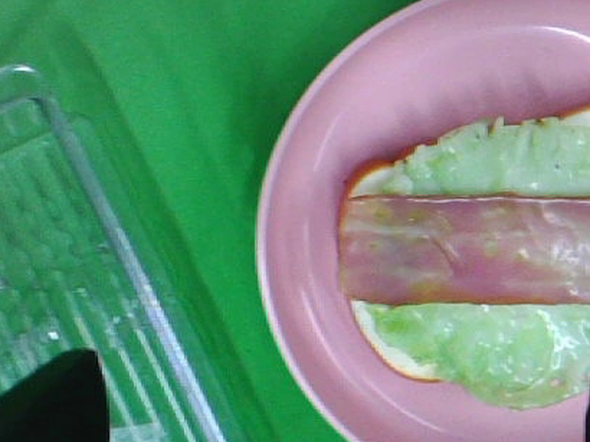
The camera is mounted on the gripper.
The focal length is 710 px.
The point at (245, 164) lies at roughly 30.9 centimetres from the camera.
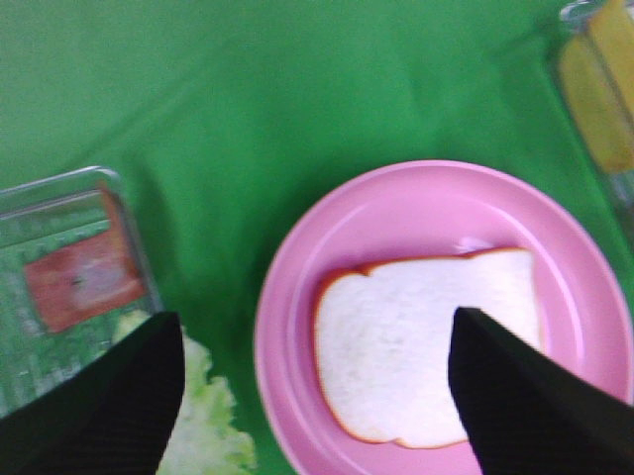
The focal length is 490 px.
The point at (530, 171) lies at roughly 31.8 centimetres from the camera.
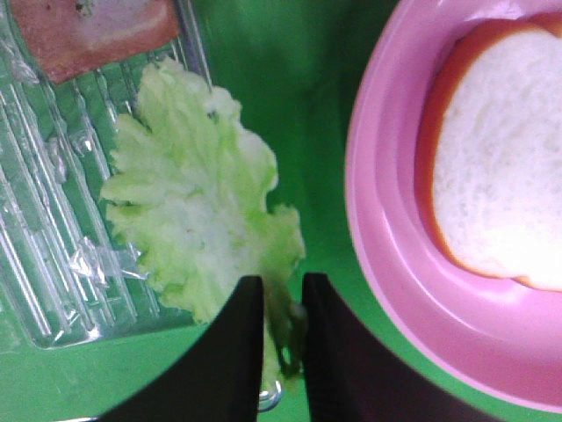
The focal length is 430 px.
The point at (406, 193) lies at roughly 17.1 centimetres from the camera.
